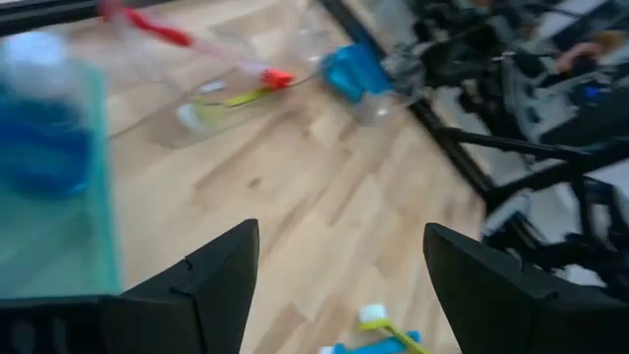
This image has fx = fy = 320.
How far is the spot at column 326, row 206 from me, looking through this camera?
About 49.4 cm.
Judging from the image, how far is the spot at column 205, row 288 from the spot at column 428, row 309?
About 54.0 cm.
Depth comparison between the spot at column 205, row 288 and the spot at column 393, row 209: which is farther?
The spot at column 393, row 209.
